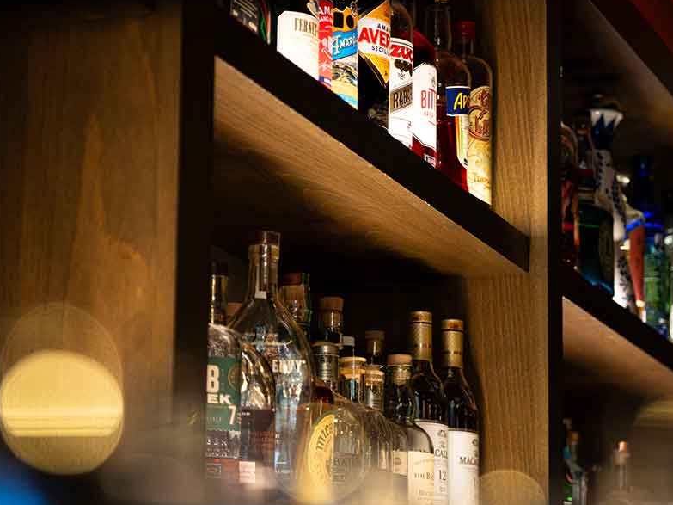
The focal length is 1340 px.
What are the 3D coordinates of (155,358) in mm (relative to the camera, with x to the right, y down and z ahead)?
(-114, 66, 842)

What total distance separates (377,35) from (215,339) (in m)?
0.47

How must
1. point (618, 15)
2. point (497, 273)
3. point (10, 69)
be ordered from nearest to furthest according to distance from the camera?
point (10, 69) → point (497, 273) → point (618, 15)

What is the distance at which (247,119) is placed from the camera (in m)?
1.10

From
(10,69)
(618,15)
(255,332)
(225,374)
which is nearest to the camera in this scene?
(10,69)

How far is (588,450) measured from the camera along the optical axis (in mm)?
2675

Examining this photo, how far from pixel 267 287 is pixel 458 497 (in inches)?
15.7

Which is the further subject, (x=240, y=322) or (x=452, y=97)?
(x=452, y=97)

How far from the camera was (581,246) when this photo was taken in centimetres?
220

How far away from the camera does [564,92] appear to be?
243cm

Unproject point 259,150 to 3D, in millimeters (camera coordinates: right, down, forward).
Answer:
(-69, -90, 1193)

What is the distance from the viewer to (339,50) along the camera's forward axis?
1.40 m

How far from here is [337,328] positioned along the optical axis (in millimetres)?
1464

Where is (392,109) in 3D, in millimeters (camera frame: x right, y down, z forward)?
(64, -163, 1535)

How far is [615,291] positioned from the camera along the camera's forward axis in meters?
2.33

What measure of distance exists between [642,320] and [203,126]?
5.05 feet

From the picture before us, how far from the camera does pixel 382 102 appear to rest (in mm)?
1524

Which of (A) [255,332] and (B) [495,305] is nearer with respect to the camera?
(A) [255,332]

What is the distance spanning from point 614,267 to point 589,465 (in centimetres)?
53

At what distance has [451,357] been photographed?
1.62 meters

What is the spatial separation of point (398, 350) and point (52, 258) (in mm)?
893

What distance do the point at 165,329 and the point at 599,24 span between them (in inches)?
55.0

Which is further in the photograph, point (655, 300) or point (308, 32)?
point (655, 300)
